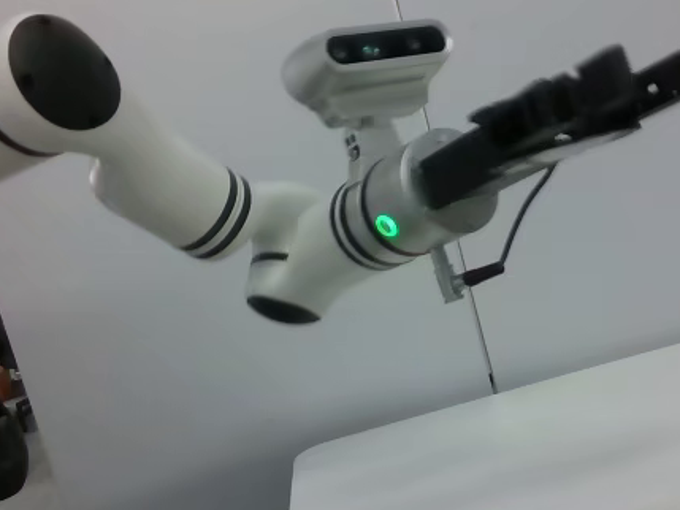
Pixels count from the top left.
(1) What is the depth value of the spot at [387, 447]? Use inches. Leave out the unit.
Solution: 31.8
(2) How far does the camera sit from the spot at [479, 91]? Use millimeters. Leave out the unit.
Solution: 848
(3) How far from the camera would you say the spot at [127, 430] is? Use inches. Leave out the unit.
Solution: 34.4
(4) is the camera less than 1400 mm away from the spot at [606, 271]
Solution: Yes.
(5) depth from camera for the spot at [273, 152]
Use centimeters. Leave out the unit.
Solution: 85.0
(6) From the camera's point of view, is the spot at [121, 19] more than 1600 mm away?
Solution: No.
